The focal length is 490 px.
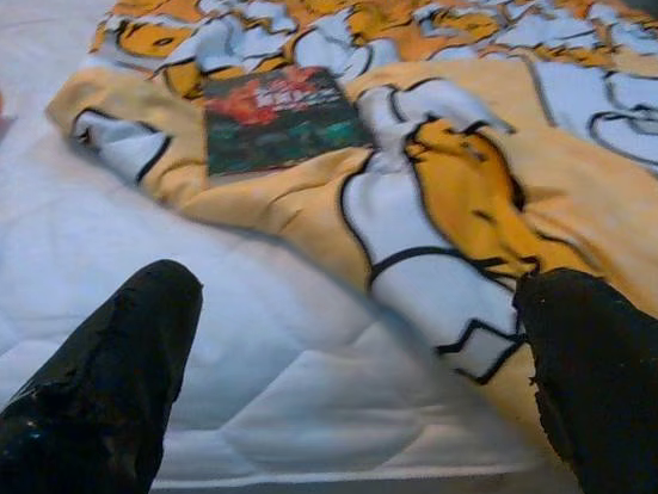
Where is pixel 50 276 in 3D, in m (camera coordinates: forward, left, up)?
(0.339, 0.197, -0.021)

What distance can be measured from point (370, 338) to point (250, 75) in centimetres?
33.1

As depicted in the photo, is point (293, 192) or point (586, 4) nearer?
point (293, 192)

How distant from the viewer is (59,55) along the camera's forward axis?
612 millimetres

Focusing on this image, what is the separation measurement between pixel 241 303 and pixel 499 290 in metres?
0.17

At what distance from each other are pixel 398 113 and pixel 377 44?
262 millimetres

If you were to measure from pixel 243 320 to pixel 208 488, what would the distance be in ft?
0.41

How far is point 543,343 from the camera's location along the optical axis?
0.302 feet

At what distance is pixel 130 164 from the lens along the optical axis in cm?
37.8

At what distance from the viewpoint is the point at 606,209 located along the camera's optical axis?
360 millimetres

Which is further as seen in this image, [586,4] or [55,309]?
[586,4]

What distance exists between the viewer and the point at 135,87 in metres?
0.40

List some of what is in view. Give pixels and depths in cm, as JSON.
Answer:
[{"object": "book", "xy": [281, 119], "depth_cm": 44.2}]

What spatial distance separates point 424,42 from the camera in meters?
0.67

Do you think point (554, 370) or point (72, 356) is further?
point (554, 370)

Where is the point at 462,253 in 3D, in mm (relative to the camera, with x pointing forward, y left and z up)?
(308, -85, -4)

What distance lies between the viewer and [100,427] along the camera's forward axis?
2.44 inches

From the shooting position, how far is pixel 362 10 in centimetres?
71.7
